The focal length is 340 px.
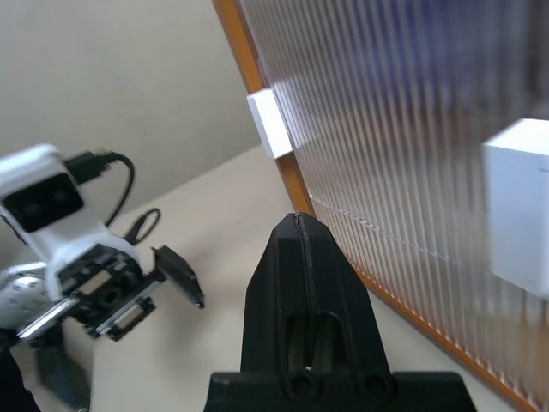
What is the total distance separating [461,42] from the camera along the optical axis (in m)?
0.11

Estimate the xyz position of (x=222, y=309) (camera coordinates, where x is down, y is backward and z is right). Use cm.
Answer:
(10.1, -32.8, -4.6)

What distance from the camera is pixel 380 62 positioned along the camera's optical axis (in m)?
0.14

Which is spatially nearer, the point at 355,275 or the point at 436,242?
the point at 355,275

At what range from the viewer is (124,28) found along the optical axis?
0.84m

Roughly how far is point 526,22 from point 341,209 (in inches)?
6.40

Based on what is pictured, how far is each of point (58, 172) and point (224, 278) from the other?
0.651 feet

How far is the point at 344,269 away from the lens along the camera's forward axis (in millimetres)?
77

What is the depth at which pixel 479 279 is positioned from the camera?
0.16 meters

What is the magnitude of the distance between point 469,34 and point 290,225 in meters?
0.08

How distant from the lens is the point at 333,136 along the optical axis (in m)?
0.21

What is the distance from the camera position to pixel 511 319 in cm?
15.2

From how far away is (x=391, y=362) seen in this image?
225mm

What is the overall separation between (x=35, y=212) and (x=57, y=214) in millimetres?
13

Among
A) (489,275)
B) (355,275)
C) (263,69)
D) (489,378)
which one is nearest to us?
(355,275)

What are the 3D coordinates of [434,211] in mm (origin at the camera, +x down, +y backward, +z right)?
(3, -159, 78)

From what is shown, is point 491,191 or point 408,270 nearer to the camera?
point 491,191

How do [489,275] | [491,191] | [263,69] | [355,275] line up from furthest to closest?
[263,69] > [489,275] > [491,191] > [355,275]

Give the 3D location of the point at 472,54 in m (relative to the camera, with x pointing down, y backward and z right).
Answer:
(-0.047, -0.105, 0.064)

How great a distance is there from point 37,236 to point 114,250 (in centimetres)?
5.1

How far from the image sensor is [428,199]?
15.9 centimetres

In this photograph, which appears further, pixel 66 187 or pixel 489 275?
pixel 66 187
